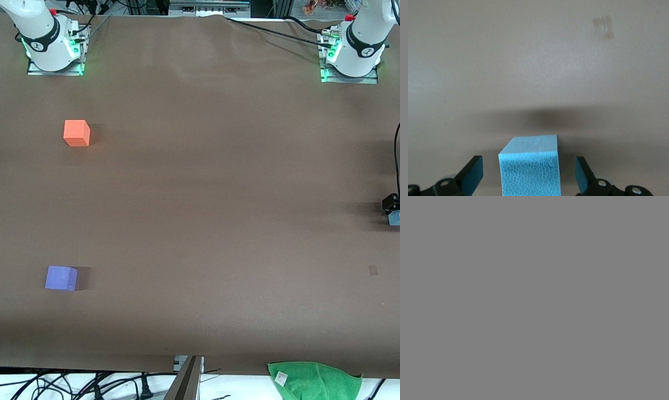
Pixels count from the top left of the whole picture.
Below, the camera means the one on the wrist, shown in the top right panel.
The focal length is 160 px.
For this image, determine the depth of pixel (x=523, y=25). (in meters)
Around 0.200 m.

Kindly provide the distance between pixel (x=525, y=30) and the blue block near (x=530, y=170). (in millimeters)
Around 163 mm.

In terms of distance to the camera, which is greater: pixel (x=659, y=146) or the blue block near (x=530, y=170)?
Pixel (x=659, y=146).

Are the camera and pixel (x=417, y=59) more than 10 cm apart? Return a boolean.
True

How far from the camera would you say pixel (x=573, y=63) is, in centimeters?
Around 19.9 cm.

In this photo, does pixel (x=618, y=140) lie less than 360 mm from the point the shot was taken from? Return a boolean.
True

